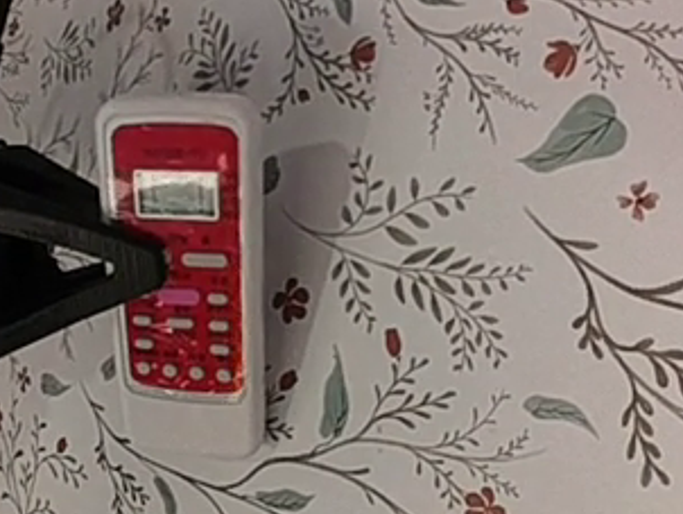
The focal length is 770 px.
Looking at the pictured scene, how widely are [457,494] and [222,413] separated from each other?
0.287 ft

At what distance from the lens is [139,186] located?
24.0cm

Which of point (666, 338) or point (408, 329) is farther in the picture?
point (408, 329)

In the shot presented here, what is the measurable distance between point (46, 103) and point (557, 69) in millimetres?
308

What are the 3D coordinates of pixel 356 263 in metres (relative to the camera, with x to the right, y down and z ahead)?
(0.005, 0.002, 0.266)

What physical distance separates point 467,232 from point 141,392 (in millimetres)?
129

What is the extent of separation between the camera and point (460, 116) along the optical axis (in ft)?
0.798

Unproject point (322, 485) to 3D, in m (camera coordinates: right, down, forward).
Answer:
(-0.006, 0.081, 0.268)

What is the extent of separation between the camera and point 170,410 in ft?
0.889

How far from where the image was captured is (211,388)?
0.263m

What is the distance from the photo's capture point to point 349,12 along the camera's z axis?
27.6 cm

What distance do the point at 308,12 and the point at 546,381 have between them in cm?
16.4

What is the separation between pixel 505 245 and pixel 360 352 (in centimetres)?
6.4

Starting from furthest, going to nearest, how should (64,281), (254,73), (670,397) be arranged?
(254,73) > (64,281) > (670,397)

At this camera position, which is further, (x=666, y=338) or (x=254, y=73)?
(x=254, y=73)

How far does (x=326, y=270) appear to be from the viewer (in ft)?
0.899

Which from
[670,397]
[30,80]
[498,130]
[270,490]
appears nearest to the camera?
[670,397]

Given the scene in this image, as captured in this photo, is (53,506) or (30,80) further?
(30,80)

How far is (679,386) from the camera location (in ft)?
0.633

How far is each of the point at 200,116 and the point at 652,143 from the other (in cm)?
13.3

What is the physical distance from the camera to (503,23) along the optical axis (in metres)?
0.234

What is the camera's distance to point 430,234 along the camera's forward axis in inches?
9.75

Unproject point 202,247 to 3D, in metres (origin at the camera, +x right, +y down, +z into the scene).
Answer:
(-0.044, -0.003, 0.244)
